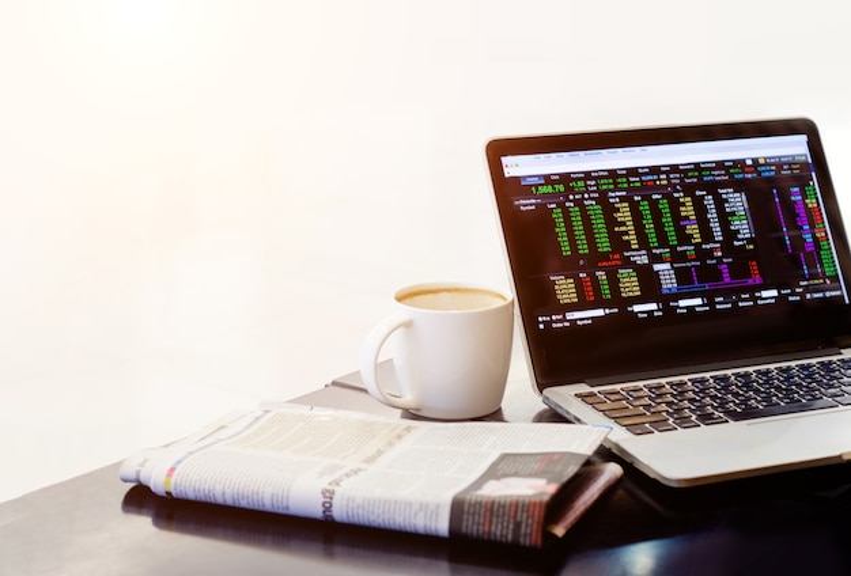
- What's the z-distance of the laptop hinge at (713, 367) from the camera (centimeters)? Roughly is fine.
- 106 centimeters
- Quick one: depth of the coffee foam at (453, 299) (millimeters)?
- 1053 millimeters
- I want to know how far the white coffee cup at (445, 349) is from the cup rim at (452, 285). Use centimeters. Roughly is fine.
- 8 centimeters
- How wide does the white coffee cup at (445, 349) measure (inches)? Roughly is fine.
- 5 inches
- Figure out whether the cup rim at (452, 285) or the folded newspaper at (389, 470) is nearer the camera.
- the folded newspaper
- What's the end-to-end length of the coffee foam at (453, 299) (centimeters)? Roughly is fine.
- 8 centimeters
